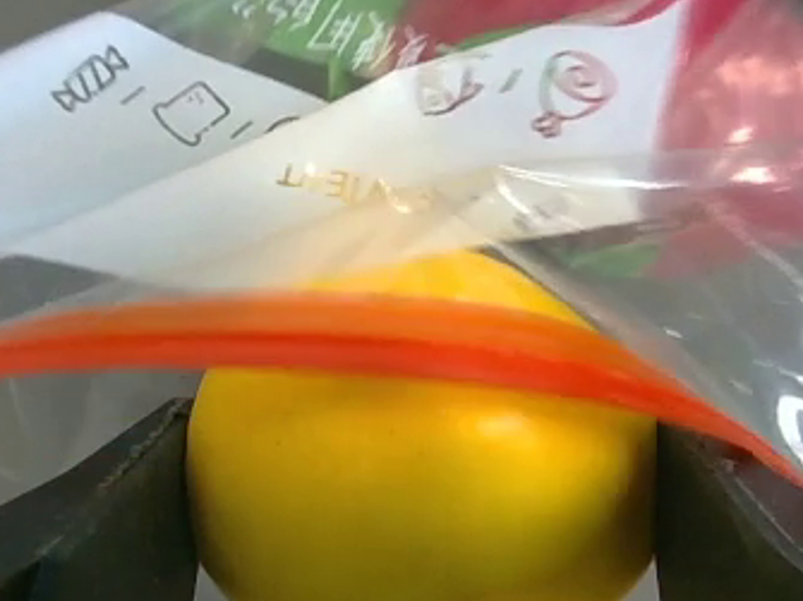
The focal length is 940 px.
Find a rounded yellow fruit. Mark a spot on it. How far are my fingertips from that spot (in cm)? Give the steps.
Where the fingertips would meet: at (425, 423), depth ≈ 14.9 cm
Rounded yellow fruit: at (420, 535), depth ≈ 11.0 cm
Ahead = object depth − fingertip depth = 11.0 − 14.9 = -3.9 cm
Right of the fingertips ≈ -0.1 cm
Down from the fingertips ≈ 0.8 cm
Total distance = √(ahead² + right² + down²) = √((-3.9)² + (-0.1)² + 0.8²) = 4.0 cm
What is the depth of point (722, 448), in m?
0.12
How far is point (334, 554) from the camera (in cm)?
11.1
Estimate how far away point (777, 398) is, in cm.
26.1
